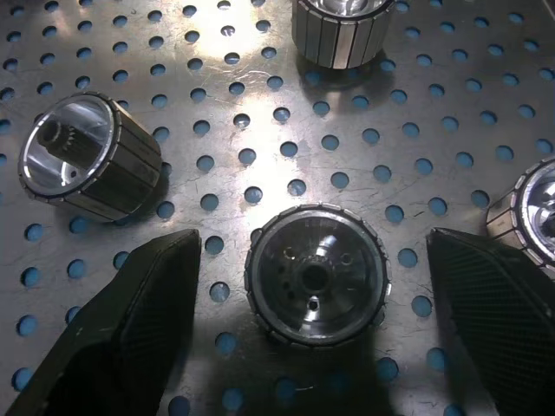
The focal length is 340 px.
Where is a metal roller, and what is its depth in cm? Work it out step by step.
Pixel: (340, 34)
Edges: (292, 34), (385, 34)
Apparent span = 385 - 292 = 93 px
Real span ≈ 3.3 cm
Depth = focal length · real span / apparent span = 340 · 3.3 / 93 = 12.1 cm
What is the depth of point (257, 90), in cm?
13.2
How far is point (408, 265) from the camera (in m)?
0.108
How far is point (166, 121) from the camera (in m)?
0.129
